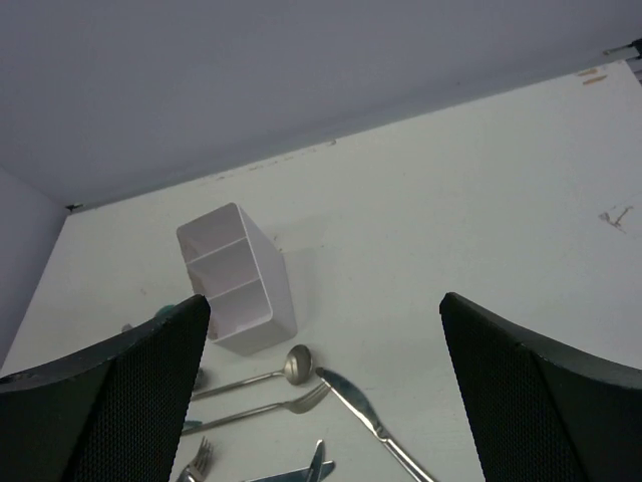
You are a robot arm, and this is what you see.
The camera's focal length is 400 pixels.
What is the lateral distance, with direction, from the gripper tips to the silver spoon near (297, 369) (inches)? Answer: My estimate is 1.5 inches to the left.
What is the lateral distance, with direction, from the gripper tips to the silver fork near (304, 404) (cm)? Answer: My estimate is 2.9 centimetres to the left.
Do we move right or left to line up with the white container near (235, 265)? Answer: Pretty sure it's left.
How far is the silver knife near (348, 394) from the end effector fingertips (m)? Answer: 0.354 metres in a straight line.
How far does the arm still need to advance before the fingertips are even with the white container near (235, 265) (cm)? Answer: The white container near (235, 265): 23.5 centimetres.
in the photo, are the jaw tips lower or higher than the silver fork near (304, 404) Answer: In the photo, the jaw tips appear higher than the silver fork near (304, 404).
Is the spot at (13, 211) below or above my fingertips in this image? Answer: The spot at (13, 211) appears above the fingertips in the image.
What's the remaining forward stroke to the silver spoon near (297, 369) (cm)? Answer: Close to 11.2 centimetres.
